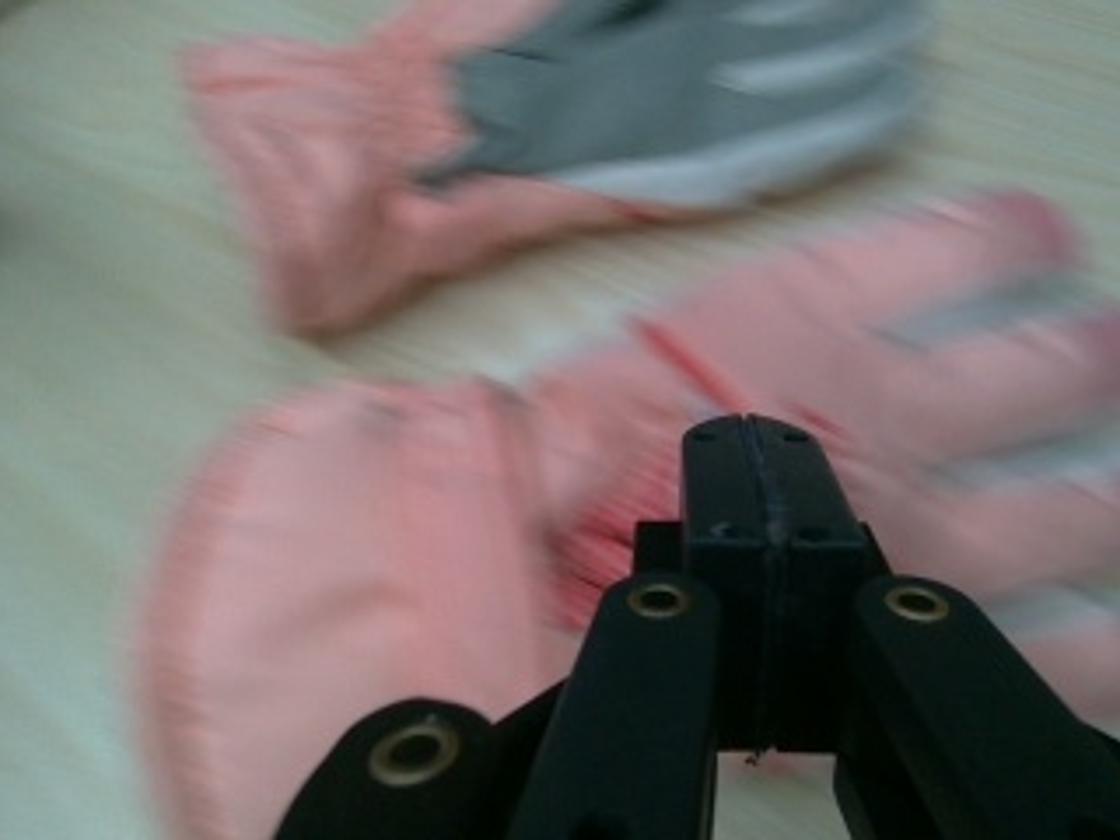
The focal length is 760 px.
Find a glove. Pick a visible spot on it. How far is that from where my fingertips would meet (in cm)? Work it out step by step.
Where the fingertips would meet: pixel (727, 464), depth ≈ 11.2 cm
Glove: pixel (558, 148), depth ≈ 22.9 cm
Ahead = object depth - fingertip depth = 22.9 - 11.2 = 11.7 cm
Right of the fingertips ≈ -4.2 cm
Down from the fingertips ≈ -8.8 cm
Straight-line distance = √(ahead² + right² + down²) = √(11.7² + (-4.2)² + (-8.8)²) = 15.2 cm
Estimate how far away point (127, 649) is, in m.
0.177
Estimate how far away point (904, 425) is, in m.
0.173
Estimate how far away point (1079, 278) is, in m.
0.202
